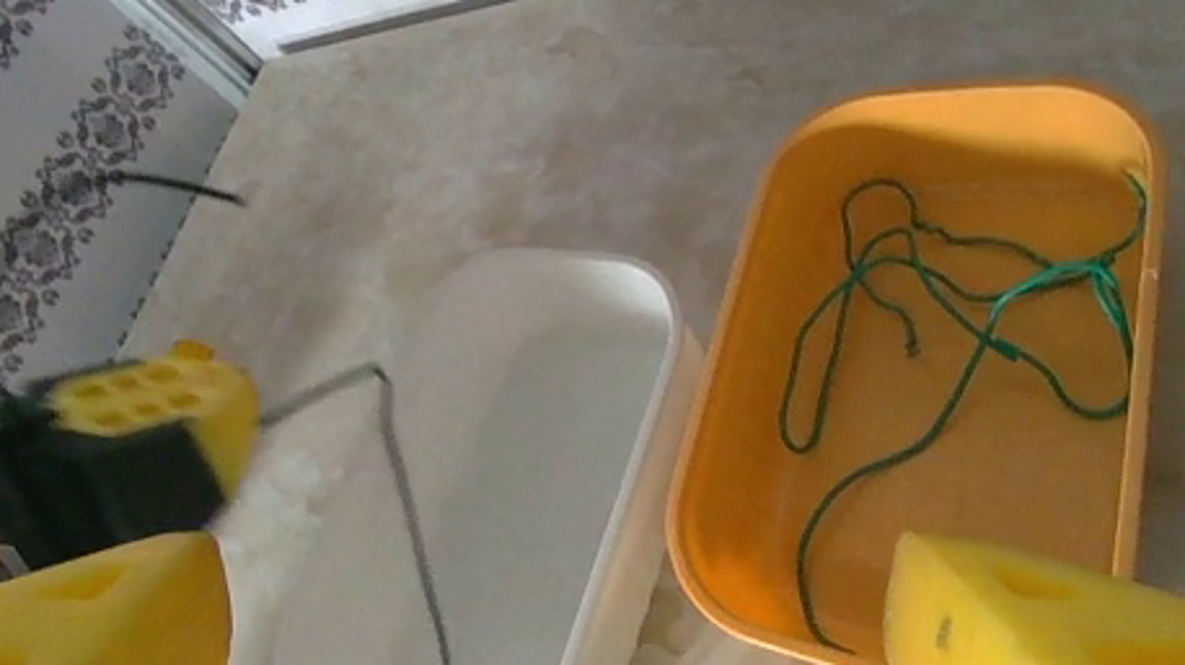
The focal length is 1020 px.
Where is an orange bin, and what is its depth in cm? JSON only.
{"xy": [1049, 169], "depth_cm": 44.5}
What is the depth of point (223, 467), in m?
0.326
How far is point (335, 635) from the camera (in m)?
0.480
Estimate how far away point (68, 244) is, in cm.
84.7
